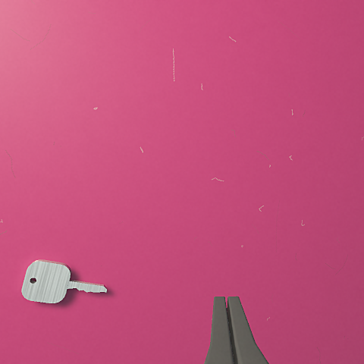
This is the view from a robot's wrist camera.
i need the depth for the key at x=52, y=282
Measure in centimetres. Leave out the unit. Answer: 19.9
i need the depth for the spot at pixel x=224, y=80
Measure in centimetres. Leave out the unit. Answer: 21.4
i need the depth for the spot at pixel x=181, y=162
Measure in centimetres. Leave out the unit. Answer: 21.2
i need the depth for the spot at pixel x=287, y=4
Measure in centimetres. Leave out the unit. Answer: 21.8
